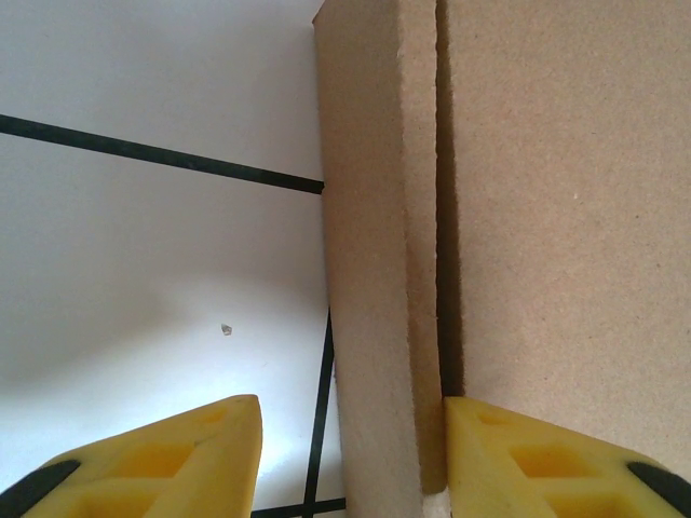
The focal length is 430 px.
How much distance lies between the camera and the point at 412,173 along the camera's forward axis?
86 mm

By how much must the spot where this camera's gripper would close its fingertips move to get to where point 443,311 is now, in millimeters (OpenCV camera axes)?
(22, -23, 5)

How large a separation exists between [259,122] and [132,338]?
0.067m

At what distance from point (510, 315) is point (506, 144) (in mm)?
41

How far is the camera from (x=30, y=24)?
9.6cm

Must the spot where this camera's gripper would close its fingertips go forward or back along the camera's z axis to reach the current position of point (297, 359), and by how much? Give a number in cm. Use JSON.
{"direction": "forward", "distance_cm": 3.5}

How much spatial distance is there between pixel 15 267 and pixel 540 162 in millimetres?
126

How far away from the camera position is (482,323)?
0.328ft

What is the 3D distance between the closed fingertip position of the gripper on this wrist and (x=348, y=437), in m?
0.042

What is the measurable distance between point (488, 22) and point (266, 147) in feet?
0.209

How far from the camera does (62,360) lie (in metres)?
0.103

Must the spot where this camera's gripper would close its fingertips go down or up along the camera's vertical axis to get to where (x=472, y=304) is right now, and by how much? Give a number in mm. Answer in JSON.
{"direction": "up", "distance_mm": 24}

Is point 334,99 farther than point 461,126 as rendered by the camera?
Yes

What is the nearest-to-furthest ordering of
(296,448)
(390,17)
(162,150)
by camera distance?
(390,17), (162,150), (296,448)

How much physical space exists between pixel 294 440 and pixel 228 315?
0.044m

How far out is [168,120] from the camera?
0.109 metres

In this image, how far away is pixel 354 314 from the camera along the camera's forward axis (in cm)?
11.6

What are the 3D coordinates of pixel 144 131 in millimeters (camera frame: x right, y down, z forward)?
(-50, -33, 107)

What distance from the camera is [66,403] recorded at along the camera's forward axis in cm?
10.4

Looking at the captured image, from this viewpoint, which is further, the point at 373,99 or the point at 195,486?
the point at 373,99

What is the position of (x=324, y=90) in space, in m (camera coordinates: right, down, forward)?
(-0.005, -0.049, 0.121)

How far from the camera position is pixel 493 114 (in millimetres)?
96

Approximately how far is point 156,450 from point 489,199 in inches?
3.31

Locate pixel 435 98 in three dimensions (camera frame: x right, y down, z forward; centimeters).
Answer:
(1.9, -3.3, 8.7)

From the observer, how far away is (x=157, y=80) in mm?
108

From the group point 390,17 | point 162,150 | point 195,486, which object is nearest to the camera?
point 195,486
